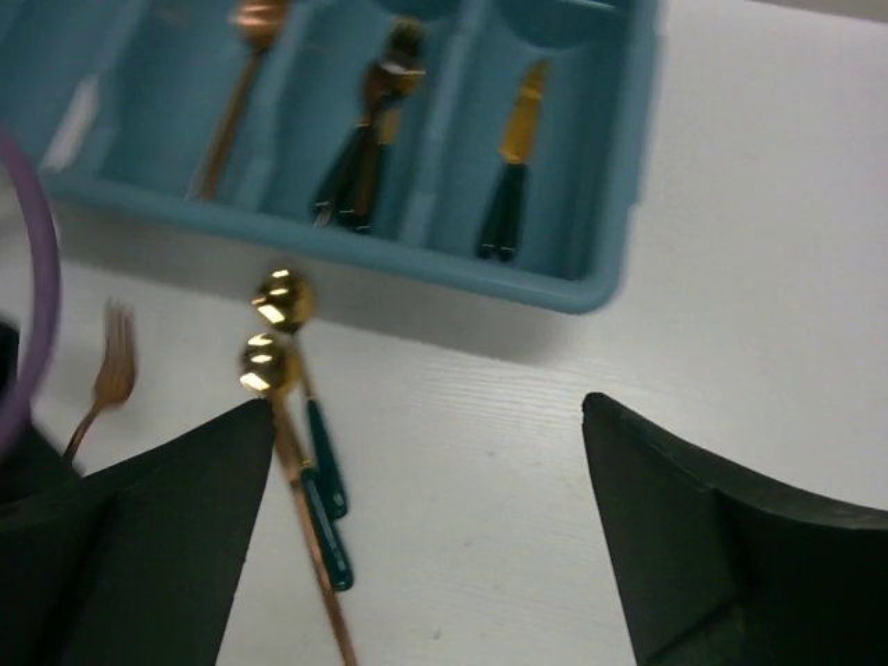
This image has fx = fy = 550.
I'd like the distance from the camera to the copper fork at [115, 364]. (Unit: cm)
Answer:
39.4 cm.
What's the approach distance from the fingertips to the tray at [115, 86] in cm?
Answer:
30.7 cm.
Left or right of the claw is the green handle at [330, 484]?
Answer:
Left.
How much space is there between your fingertips and the spoon at [260, 20] in cm?
Answer:
44.8 cm.
The gripper must shift which way to line up with the copper fork at [115, 364], left or right?
Answer:
Left.
distance left right from fingers to the tray at [115, 86] in cm?
Answer:
23.1 cm to the left.
